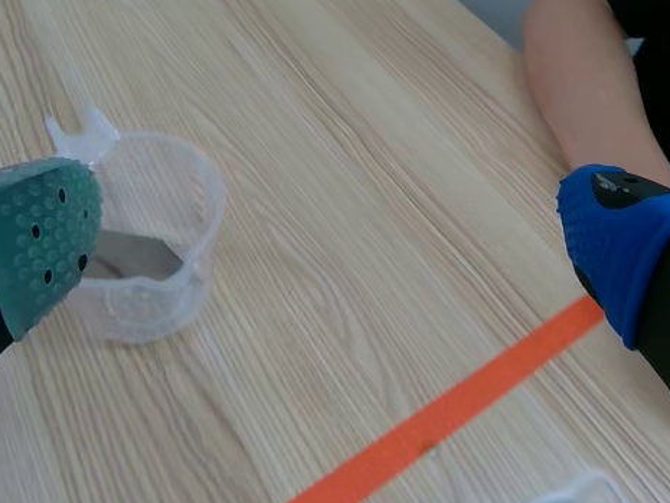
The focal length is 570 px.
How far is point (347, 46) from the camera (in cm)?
52.3
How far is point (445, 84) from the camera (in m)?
0.51
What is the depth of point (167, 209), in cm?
34.4
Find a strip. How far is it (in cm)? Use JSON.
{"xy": [339, 490], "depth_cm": 28.2}
